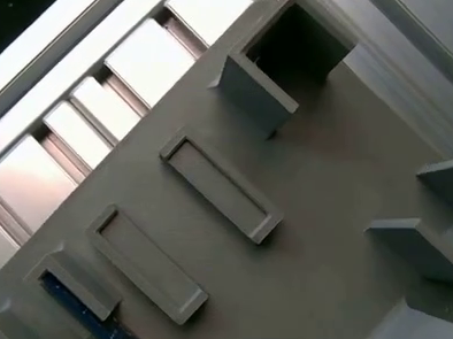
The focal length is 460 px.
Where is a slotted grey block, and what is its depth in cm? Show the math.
Position in the image: (200, 166)
Opposite edges: (172, 139), (271, 231)
Apparent size = sqrt((271 - 172)^2 + (231 - 139)^2) = 135 px
Physical size ≈ 5.7 cm
Distance = focal length * physical size / apparent size = 460 * 5.7 / 135 = 19.4 cm
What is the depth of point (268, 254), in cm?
20.4
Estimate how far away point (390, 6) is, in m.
0.213
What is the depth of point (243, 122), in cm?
20.5
